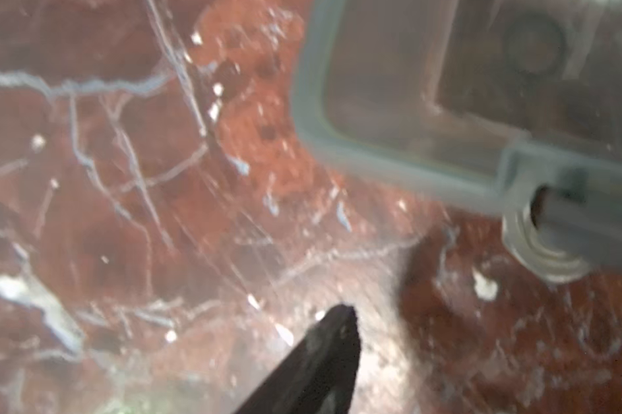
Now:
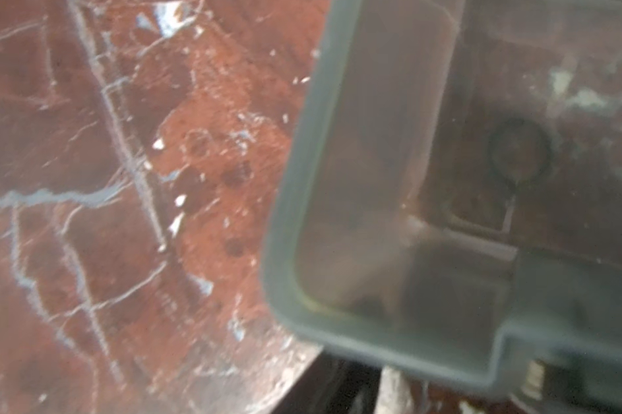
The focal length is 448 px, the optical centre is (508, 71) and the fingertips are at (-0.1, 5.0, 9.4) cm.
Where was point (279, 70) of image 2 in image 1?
out of view
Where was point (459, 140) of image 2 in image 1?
[476, 35]
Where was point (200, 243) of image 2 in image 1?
[236, 128]
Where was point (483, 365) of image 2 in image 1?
[493, 181]
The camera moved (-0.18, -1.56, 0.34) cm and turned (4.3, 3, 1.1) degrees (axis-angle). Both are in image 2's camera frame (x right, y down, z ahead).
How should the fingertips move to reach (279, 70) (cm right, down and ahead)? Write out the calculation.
Match in image 1: out of view, so can't triangulate
Estimated depth ≈ 11.8 cm
Right of the camera = (x - centre x) × depth / focal length = (279 - 508) × 11.8 / 448 = -6.0 cm
Down from the camera = (y - centre y) × depth / focal length = (70 - 71) × 11.8 / 448 = 0.0 cm
Offset = (right, down, depth) - fingertips = (-6.0, 0.0, 11.8) - (-0.1, 5.0, 9.4) = (-5.9, -5.0, 2.4) cm
Between the fingers? no
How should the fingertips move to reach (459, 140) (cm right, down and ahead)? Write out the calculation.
Match in image 1: (476, 35)
Lens distortion: small, but non-square pixels can throw off triangulation
Estimated depth ≈ 10.7 cm
Right of the camera ≈ -1.2 cm
Down from the camera ≈ 1.5 cm
Offset = (right, down, depth) - fingertips = (-1.2, 1.5, 10.7) - (-0.1, 5.0, 9.4) = (-1.1, -3.5, 1.3) cm
Between the fingers? no
